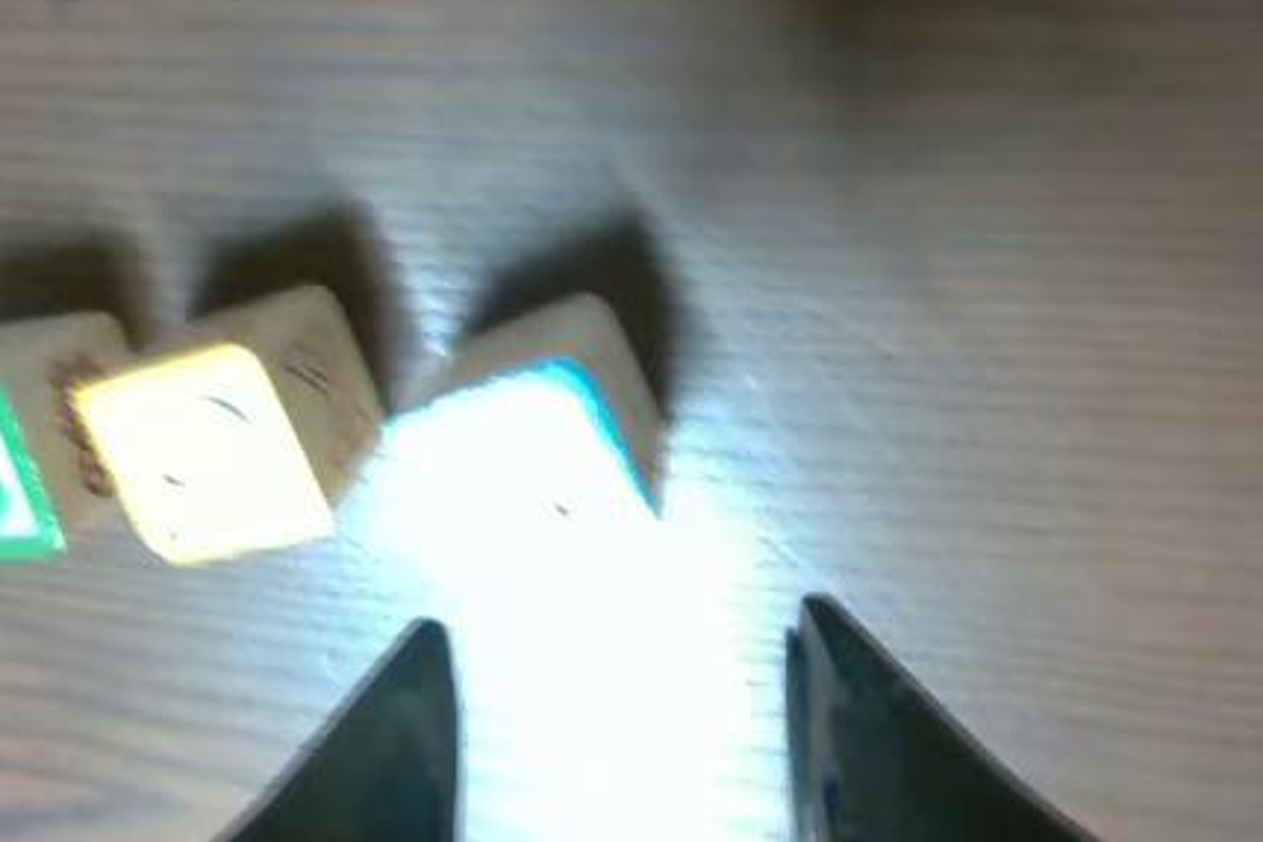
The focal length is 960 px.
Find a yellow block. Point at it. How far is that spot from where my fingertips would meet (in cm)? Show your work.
Where the fingertips would meet: pixel (598, 691), depth ≈ 9.5 cm
Yellow block: pixel (186, 419), depth ≈ 13.7 cm
Ahead = object depth − fingertip depth = 13.7 − 9.5 = 4.2 cm
Right of the fingertips ≈ -5.9 cm
Down from the fingertips ≈ -2.4 cm
Straight-line distance = √(ahead² + right² + down²) = √(4.2² + (-5.9)² + (-2.4)²) = 7.6 cm
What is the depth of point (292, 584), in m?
0.181
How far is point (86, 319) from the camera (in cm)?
16.2
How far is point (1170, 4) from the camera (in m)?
0.133
